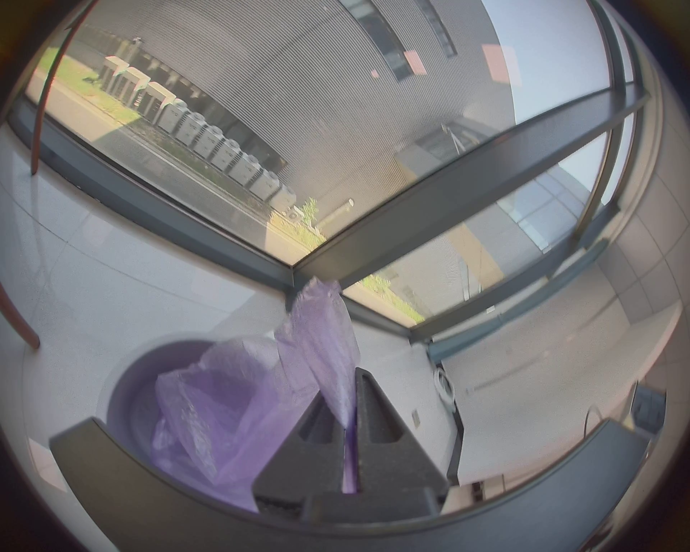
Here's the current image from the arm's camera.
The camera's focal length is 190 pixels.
Assess if pixel 350,137 is at a larger distance from the camera than pixel 290,290. True or false?
false
If you stretched a string from pixel 432,192 straight to pixel 212,213, how long would it be, in millimeters?
619
What is the depth value of pixel 212,213, in millimeters?
449
Give the depth of pixel 432,192 relative to the camera. (Unit: millimeters)
455
How far is pixel 257,158 from me, looking through this camera, in millimeters?
390
Please tell me whether pixel 295,222 or pixel 273,187 is farther from the camera.
pixel 295,222
